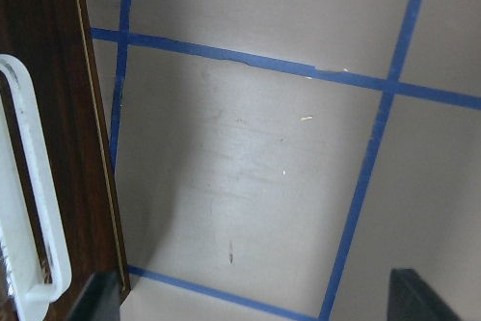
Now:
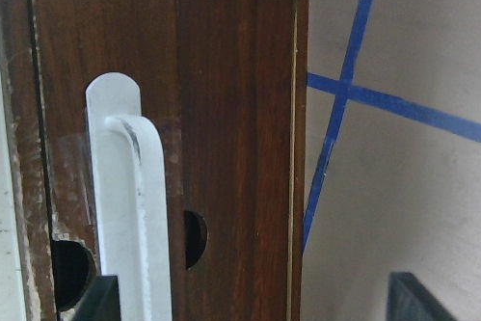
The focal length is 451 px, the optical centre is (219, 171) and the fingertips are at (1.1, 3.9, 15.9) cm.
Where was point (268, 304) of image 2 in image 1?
[99, 216]
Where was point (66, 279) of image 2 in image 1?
out of view
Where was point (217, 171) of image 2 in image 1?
[47, 106]
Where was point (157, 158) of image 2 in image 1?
[29, 83]
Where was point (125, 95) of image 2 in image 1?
out of view
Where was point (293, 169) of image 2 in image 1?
[95, 103]
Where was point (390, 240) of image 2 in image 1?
[178, 139]
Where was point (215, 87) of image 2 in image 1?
[33, 36]
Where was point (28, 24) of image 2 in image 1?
out of view
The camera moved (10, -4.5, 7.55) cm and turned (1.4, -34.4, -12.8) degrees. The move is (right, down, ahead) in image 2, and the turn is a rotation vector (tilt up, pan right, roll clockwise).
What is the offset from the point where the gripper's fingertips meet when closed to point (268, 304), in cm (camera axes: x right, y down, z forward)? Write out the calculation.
Same point in image 1: (99, 216)
Lens distortion: small
Corrected for the turn = (99, 216) rotated by (-1.4, 34.4, 12.8) degrees = (368, 231)
Shift in x = 368 - 268 = 100 px
Pixels from centre = 368 - 219 = 149 px
Depth = (focal length * move right - pixels from centre * move ahead) / shift = (451 * 10 - 149 * 7.55) / 100 = (4510 - 1124.95) / 100 = 3385.05 / 100 = 33.9 cm
Right of the camera = (x - centre x) * depth / focal length = (268 - 219) * 33.9 / 451 = 3.7 cm
Down from the camera = (y - centre y) * depth / focal length = (304 - 171) * 33.9 / 451 = 10.0 cm
Offset = (right, down, depth) - fingertips = (3.7, 10.0, 33.9) - (1.1, 3.9, 15.9) = (2.6, 6.1, 18.0) cm
Between the fingers? no
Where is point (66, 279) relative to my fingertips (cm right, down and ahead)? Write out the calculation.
Same point in image 1: out of view, so can't triangulate
Depth ~ 23.3 cm
Right of the camera = (x - centre x) * depth / focal length = (66 - 219) * 23.3 / 451 = -7.9 cm
Down from the camera = (y - centre y) * depth / focal length = (279 - 171) * 23.3 / 451 = 5.6 cm
Offset = (right, down, depth) - fingertips = (-7.9, 5.6, 23.3) - (1.1, 3.9, 15.9) = (-9.0, 1.7, 7.4) cm
Between the fingers? no
